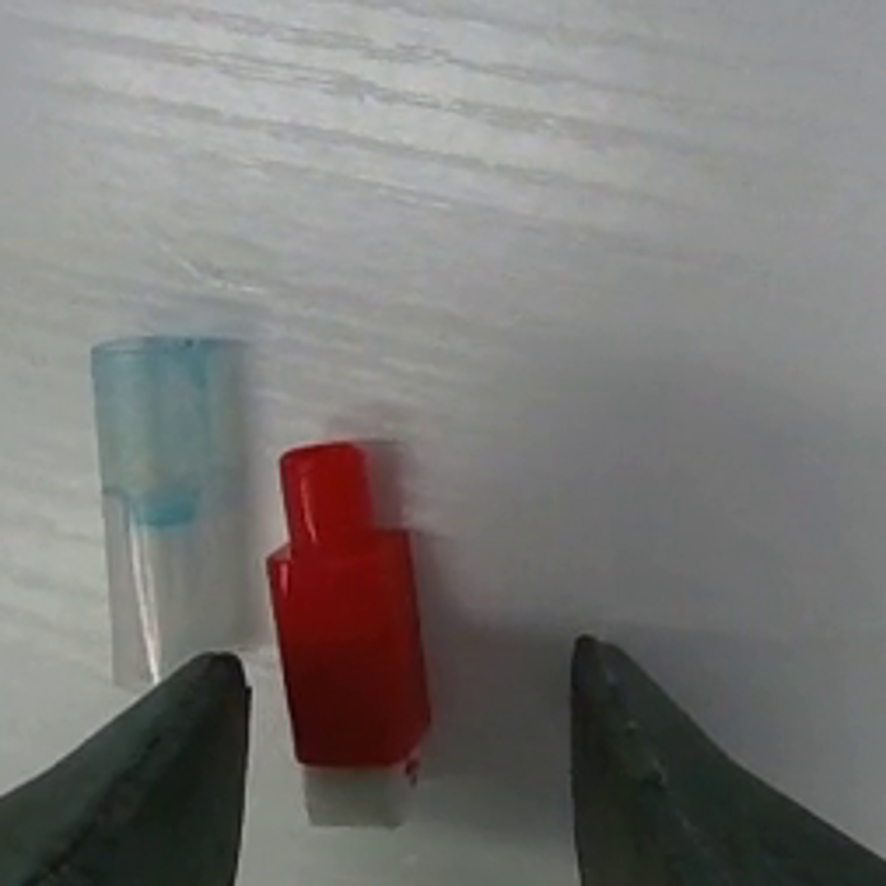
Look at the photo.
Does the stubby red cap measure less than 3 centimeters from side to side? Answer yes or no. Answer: yes
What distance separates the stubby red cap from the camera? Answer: Maybe 14.7 centimeters.
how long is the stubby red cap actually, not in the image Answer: I make the stubby red cap about 4.3 centimeters.
